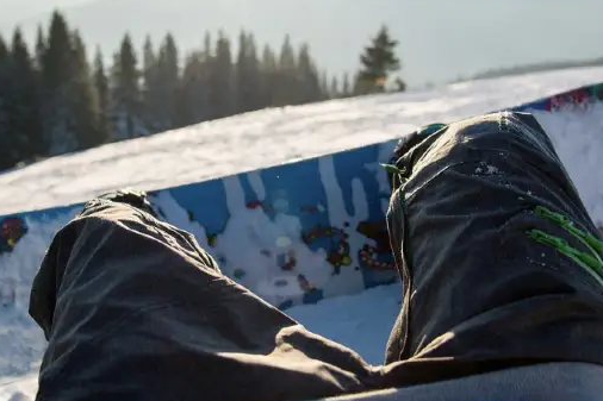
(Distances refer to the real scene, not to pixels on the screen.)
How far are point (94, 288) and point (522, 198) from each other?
1.15m

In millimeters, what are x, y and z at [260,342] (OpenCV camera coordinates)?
(-95, 321, 1421)

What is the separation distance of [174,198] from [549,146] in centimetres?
220

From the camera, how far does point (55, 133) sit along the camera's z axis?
113 ft

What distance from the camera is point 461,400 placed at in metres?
1.14

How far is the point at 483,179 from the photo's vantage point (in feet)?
5.93

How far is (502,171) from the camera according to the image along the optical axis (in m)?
1.83

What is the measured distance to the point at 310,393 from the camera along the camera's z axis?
1.20 meters

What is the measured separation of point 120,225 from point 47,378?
0.49m

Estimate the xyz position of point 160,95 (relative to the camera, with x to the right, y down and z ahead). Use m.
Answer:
(-10.81, -8.03, 45.95)

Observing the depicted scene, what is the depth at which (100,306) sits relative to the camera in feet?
4.53

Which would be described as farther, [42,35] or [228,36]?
[228,36]

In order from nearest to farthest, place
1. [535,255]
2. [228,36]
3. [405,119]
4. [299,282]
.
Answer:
[535,255] → [299,282] → [405,119] → [228,36]

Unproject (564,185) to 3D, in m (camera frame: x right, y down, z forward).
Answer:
(0.81, -0.05, 1.93)

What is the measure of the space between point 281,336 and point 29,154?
116ft

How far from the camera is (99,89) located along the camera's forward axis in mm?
40990

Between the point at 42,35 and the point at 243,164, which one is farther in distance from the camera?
the point at 42,35

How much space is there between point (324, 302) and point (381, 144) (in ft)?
3.49

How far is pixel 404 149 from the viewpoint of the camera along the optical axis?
9.12ft

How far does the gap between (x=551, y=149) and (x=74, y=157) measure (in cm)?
1054

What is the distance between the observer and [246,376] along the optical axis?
1208 mm

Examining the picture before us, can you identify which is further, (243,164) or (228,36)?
(228,36)

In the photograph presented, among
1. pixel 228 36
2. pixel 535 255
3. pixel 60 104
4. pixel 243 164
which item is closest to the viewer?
pixel 535 255
